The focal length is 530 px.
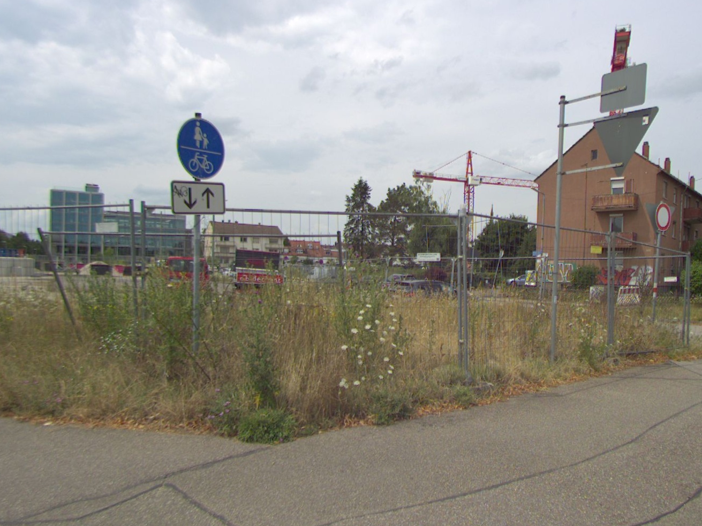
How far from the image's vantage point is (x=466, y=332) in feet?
20.7

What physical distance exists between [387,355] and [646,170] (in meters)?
39.4

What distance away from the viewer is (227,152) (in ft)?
19.3

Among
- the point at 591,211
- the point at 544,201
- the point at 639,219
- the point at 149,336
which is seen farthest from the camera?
the point at 544,201

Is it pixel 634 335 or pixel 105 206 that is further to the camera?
pixel 634 335

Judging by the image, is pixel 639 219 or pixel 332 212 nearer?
pixel 332 212

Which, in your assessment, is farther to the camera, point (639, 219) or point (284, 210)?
point (639, 219)

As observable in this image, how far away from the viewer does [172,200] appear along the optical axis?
214 inches

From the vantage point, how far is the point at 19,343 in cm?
618

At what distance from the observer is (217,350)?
518cm

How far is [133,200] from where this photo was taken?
5.78 metres

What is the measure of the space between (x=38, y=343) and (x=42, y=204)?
1.48m

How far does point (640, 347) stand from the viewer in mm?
8388

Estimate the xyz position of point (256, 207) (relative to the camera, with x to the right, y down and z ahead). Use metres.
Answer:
(-1.00, -0.58, 5.81)

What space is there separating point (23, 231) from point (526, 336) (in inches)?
252

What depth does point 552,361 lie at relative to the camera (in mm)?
6838

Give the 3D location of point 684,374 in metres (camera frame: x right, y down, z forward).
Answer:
(4.70, 1.51, 7.13)

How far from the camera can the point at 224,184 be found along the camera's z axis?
5.82 m

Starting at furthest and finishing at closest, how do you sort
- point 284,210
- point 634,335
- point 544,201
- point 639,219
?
point 544,201 > point 639,219 > point 634,335 > point 284,210

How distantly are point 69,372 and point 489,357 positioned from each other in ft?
15.3

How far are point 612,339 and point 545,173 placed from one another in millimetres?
39119

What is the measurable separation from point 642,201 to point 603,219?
10.2 feet

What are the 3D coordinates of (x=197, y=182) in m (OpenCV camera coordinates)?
(-1.55, -0.79, 5.57)
